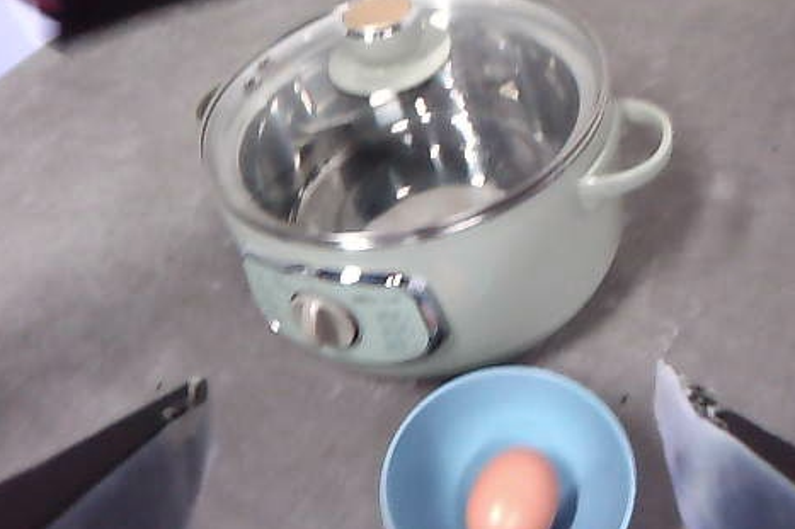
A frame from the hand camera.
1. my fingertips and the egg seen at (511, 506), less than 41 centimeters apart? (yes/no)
yes
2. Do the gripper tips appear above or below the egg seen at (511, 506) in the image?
above
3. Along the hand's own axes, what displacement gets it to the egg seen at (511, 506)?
3.4 centimeters right, then 17.4 centimeters down, then 18.2 centimeters forward
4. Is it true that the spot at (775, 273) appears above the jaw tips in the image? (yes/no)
yes
